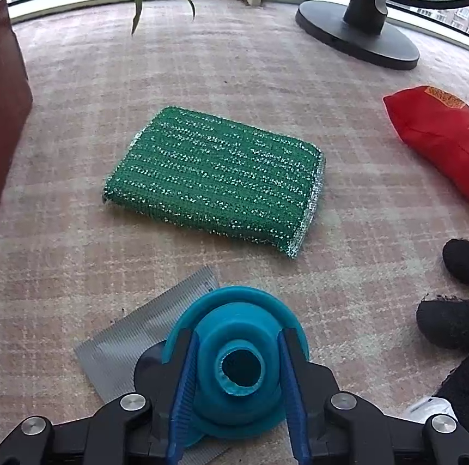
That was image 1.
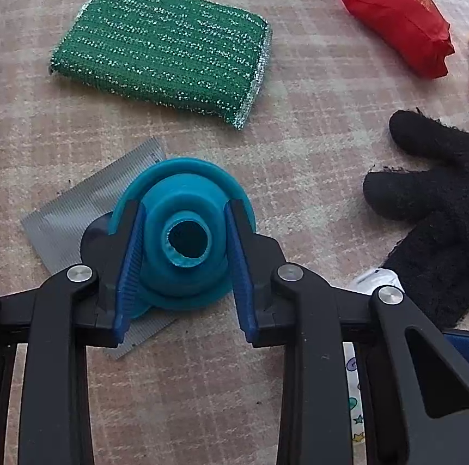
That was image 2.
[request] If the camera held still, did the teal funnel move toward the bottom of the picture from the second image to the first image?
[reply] yes
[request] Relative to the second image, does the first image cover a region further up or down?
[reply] up
